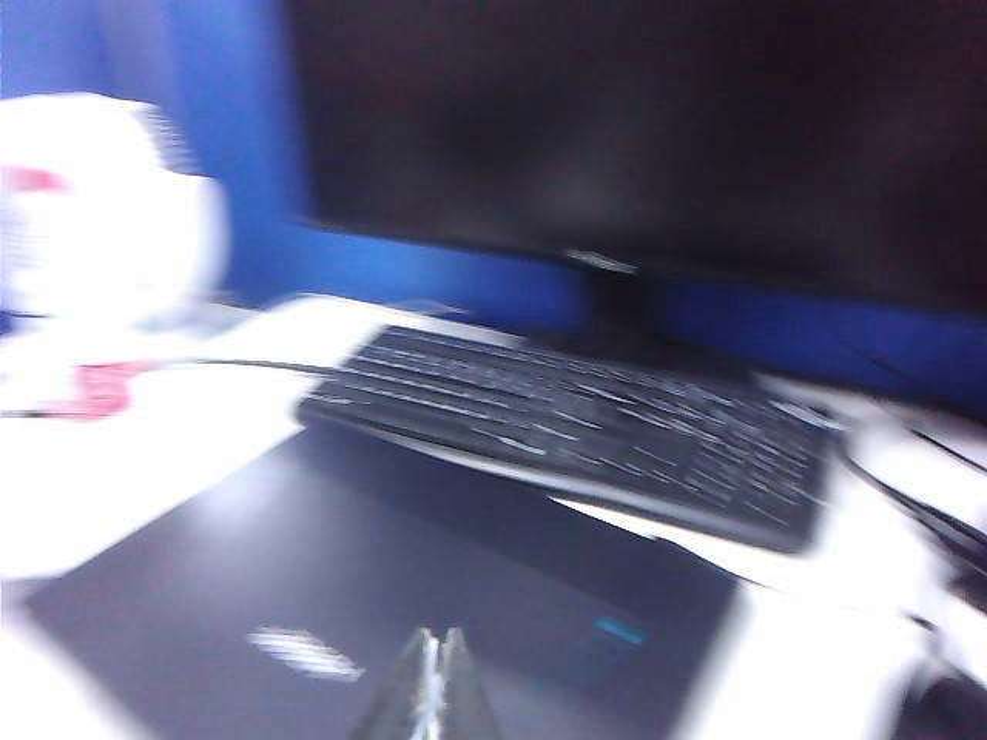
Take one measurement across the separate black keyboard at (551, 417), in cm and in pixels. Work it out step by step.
Actual size ≈ 40.8 cm
Edge pixels: (341, 367), (821, 482)
Size in pixels = √((821 − 341)² + (482 − 367)²) = 494 px
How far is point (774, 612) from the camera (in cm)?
40.4
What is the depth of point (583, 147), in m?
0.508
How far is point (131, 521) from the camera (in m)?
0.473
